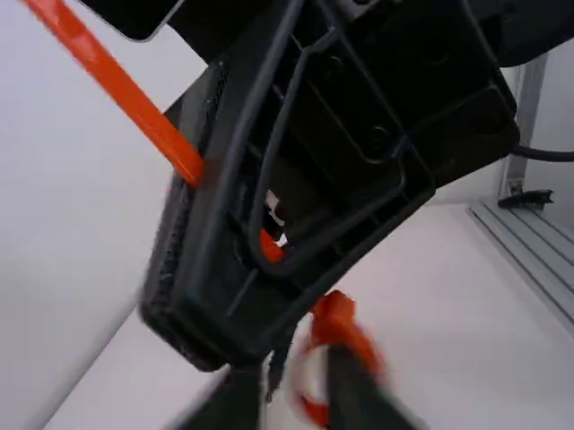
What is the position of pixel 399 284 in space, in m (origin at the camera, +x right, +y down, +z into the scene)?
(0.181, 0.114, 0.605)

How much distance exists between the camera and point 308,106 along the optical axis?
9.1 centimetres

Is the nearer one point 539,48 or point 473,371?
point 539,48

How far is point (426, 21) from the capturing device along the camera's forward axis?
93 millimetres

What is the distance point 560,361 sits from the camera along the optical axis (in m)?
0.431

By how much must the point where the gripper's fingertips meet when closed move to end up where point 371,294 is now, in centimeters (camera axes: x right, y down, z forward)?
(12.9, 9.3, 49.3)

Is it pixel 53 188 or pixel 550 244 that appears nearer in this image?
pixel 53 188

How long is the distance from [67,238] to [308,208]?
1.657ft

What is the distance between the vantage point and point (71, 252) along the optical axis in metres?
0.495

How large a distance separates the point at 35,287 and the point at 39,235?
66mm

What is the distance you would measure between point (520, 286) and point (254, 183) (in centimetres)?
64.1

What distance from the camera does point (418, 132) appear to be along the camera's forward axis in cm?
10.1

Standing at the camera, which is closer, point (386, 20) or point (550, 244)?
point (386, 20)

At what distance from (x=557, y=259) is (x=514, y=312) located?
14.4 centimetres

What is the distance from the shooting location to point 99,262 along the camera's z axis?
549 millimetres

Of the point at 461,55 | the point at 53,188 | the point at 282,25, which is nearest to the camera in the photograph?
the point at 282,25

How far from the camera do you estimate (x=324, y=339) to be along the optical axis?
83 millimetres

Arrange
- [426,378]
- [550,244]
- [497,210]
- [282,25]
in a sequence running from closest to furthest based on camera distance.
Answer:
1. [282,25]
2. [426,378]
3. [550,244]
4. [497,210]

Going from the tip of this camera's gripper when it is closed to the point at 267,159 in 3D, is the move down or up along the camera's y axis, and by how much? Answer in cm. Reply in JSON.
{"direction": "up", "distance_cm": 4.5}

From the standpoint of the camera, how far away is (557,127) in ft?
2.430

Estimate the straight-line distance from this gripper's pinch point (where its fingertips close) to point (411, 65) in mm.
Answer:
84

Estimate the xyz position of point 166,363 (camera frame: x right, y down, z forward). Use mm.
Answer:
(-180, 204, 489)

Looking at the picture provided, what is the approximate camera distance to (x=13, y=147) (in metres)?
0.418

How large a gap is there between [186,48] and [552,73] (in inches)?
30.89

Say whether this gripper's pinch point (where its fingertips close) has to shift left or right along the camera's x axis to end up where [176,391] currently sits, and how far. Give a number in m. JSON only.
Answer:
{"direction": "left", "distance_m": 0.152}

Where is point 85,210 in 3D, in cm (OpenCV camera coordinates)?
(-31.8, -1.3, 52.8)
